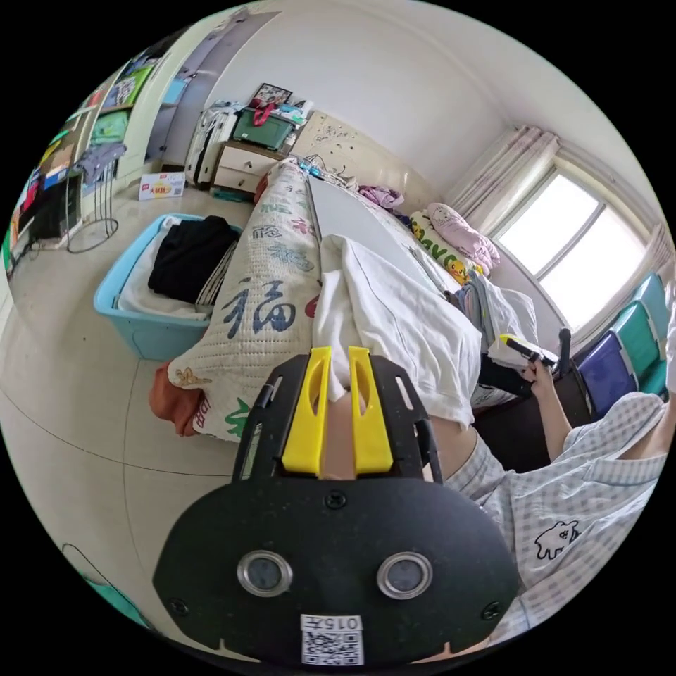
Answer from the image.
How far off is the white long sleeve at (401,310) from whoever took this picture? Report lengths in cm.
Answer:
Roughly 37.5 cm.
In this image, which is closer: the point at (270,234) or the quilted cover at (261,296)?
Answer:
The quilted cover at (261,296).
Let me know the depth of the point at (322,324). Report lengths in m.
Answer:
Roughly 0.254 m.
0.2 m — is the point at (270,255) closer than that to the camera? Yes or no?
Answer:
No.
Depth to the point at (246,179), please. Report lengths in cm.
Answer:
Roughly 124.0 cm.
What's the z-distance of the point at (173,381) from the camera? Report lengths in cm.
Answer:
Roughly 22.4 cm.
